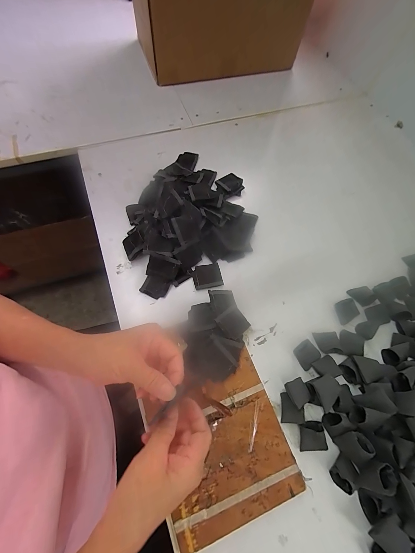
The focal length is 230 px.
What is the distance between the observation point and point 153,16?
19.75 inches

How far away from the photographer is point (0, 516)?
0.180 meters

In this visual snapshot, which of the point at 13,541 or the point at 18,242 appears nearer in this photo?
the point at 13,541

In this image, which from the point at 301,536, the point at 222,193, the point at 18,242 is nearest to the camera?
the point at 301,536

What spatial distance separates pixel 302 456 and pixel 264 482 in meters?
0.067

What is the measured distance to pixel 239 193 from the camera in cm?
52.3

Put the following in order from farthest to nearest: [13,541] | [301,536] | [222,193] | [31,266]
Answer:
1. [31,266]
2. [222,193]
3. [301,536]
4. [13,541]

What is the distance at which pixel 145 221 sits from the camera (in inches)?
18.03

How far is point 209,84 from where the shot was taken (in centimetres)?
75.0

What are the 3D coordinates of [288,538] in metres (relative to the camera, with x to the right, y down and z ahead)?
(0.106, 0.341, 0.300)

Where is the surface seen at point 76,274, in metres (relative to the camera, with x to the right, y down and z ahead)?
(-0.643, -0.009, 1.130)

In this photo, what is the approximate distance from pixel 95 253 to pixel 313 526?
3.475ft

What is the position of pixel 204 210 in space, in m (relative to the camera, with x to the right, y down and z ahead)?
(-0.007, -0.139, 0.484)

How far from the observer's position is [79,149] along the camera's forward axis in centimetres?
57.4

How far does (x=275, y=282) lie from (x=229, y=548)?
15.02 inches

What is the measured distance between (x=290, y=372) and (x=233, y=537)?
22.1 cm

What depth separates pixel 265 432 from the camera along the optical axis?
1.099 feet

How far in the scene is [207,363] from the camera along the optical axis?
355mm

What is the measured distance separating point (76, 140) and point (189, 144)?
0.280m

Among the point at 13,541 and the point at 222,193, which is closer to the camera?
the point at 13,541

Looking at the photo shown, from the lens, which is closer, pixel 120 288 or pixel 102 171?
pixel 120 288

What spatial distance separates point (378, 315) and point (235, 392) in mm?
304

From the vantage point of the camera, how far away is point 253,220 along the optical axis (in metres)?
0.483
